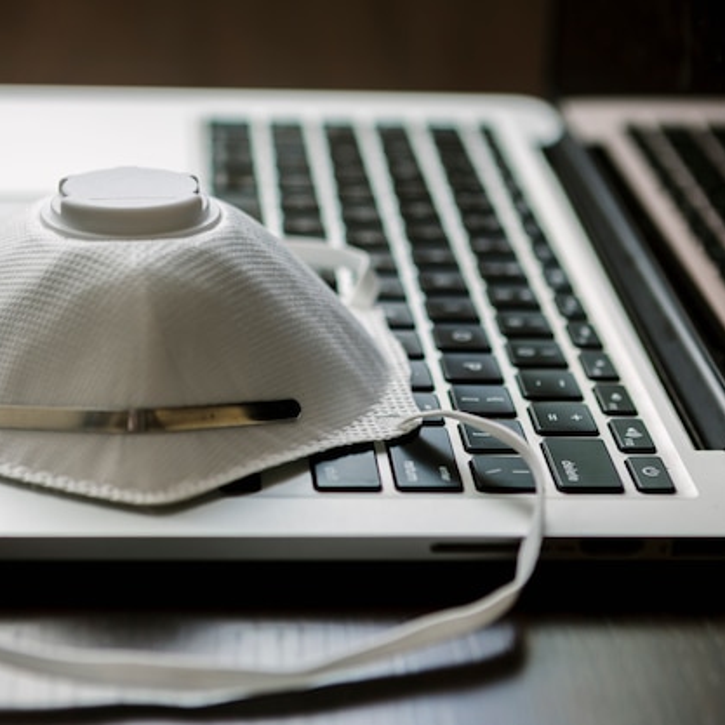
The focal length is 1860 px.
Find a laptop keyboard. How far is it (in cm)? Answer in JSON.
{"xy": [449, 306], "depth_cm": 52.1}
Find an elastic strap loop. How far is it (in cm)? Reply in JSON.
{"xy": [181, 666], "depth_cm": 38.3}
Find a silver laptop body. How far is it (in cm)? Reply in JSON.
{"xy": [466, 345], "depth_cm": 49.9}
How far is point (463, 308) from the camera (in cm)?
52.1
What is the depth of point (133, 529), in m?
0.414
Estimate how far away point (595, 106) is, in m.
0.689
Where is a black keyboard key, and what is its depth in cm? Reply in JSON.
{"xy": [581, 466], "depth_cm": 44.2}
